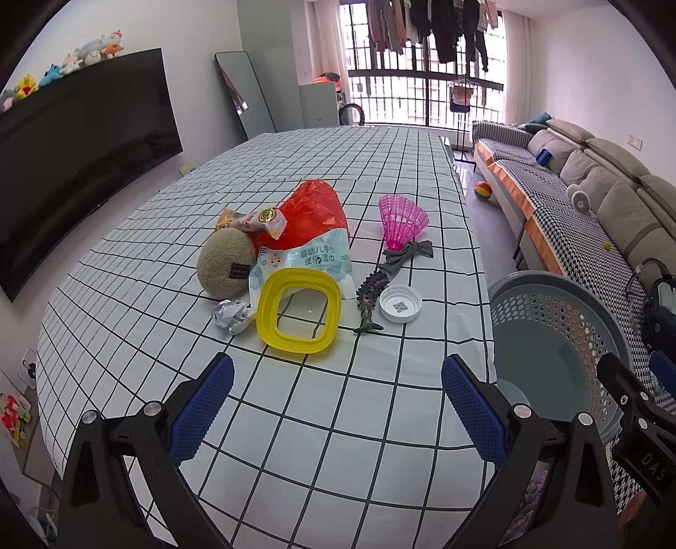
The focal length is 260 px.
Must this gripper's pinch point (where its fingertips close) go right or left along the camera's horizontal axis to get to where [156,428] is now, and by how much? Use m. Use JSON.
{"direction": "left", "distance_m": 0.054}

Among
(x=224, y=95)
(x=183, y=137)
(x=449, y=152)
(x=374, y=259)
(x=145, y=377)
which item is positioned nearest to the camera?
(x=145, y=377)

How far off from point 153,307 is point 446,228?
1.355 feet

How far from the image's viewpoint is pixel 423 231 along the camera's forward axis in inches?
13.24

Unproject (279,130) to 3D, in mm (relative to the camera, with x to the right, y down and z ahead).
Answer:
(-566, -1450, 2122)

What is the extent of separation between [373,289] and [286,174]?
0.42m

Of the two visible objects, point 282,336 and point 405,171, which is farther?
point 405,171

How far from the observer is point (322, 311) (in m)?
0.25

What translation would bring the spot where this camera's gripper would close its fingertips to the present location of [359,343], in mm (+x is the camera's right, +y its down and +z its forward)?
(19, 18, 90)

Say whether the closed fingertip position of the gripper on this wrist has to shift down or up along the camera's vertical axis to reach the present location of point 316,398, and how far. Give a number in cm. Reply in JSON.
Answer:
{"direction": "down", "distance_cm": 5.5}

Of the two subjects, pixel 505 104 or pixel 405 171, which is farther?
pixel 505 104

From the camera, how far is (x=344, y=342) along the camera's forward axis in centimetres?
22.3

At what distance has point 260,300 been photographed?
22.1 cm

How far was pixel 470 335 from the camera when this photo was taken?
207mm

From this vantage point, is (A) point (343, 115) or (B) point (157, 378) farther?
(A) point (343, 115)

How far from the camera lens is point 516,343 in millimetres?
366

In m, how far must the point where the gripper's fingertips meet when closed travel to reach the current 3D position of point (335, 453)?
0.09

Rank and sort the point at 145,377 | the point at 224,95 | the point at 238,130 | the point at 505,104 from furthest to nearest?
the point at 505,104
the point at 238,130
the point at 224,95
the point at 145,377

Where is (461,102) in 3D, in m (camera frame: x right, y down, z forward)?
(1.540, -2.264, 2.397)

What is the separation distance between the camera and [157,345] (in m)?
0.23

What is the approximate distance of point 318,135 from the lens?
0.86m

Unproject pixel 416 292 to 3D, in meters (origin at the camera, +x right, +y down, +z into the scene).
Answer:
(0.076, 0.010, 0.246)

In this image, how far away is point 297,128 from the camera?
6.911 feet

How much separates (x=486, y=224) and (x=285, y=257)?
1900mm

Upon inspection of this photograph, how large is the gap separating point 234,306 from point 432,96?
4.09m

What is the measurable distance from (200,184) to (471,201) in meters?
2.10

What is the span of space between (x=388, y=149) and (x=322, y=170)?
0.24m
